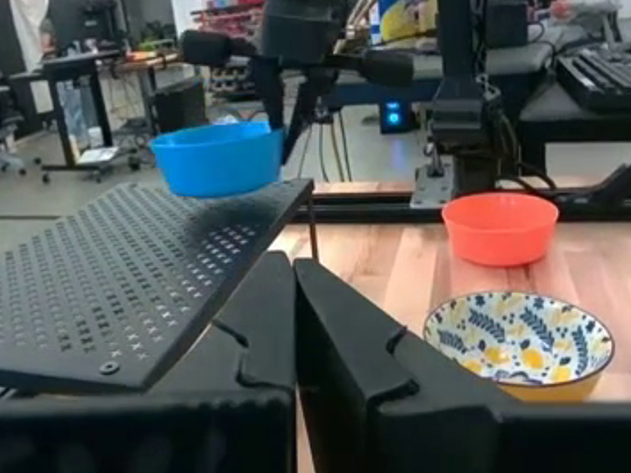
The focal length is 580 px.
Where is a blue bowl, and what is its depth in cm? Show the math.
Pixel: (216, 159)
Opposite edges: (160, 168), (282, 151)
Size in the image = sqrt((282 - 160)^2 + (168 - 151)^2) = 123 px
Physical size: about 10.9 cm
Depth = focal length * physical size / size in the image = 580 * 10.9 / 123 = 51.4 cm
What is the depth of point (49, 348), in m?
0.323
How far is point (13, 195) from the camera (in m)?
3.740
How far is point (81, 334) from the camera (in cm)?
33.2
